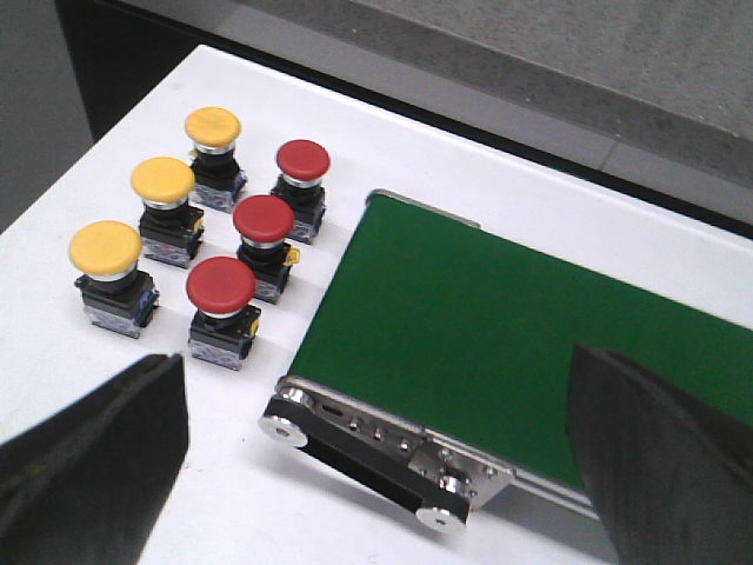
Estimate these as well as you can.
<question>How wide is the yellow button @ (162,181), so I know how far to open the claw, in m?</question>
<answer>about 0.037m</answer>
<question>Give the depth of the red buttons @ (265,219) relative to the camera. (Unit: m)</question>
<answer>about 0.359m</answer>
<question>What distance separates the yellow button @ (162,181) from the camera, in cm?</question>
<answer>about 36.3cm</answer>
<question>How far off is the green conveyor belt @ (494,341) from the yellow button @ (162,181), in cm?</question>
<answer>about 22.7cm</answer>
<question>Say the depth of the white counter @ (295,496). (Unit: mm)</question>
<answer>about 335mm</answer>
